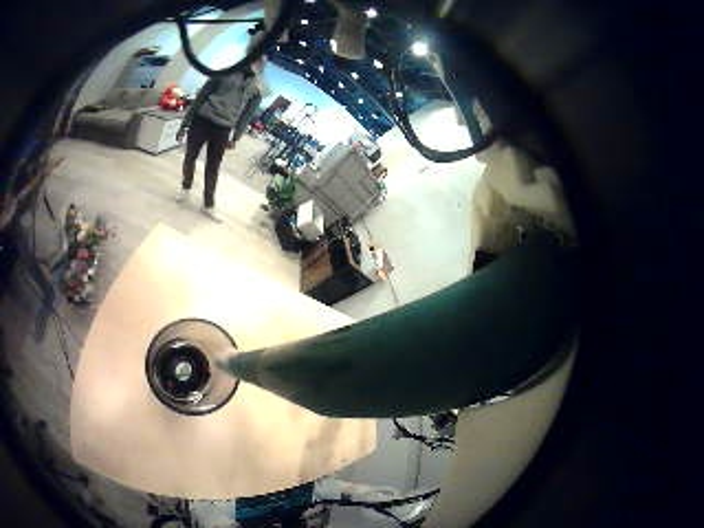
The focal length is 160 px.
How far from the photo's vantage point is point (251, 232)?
6.108 ft

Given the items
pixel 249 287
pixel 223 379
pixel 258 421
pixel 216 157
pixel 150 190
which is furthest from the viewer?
pixel 150 190

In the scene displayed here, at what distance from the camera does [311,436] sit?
449 mm

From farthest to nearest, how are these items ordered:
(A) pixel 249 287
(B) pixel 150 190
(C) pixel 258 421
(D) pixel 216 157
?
(B) pixel 150 190
(D) pixel 216 157
(A) pixel 249 287
(C) pixel 258 421

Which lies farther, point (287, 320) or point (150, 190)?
point (150, 190)

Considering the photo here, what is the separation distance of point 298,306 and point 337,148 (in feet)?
7.325

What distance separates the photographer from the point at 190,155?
1043mm

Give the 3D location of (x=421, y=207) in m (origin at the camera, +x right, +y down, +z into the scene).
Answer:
(1.485, -0.941, 1.360)

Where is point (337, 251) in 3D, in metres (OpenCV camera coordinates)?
(0.556, -0.450, 1.735)

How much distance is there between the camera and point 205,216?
150.7cm

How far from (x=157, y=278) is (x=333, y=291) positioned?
64.55 inches

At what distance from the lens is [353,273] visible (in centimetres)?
152.4

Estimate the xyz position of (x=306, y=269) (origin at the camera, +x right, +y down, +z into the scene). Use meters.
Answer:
(0.243, -0.286, 2.002)

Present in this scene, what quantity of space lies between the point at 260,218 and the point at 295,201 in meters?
0.523

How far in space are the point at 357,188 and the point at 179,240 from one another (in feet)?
7.047

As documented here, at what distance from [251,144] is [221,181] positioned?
9.710 ft

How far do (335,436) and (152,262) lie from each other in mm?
883

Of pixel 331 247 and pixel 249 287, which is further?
pixel 331 247

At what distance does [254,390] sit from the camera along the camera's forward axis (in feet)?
1.392

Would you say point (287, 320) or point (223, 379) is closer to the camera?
point (223, 379)

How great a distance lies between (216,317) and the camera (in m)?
0.454

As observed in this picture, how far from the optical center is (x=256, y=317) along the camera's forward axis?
543mm

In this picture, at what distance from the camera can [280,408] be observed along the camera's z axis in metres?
0.445
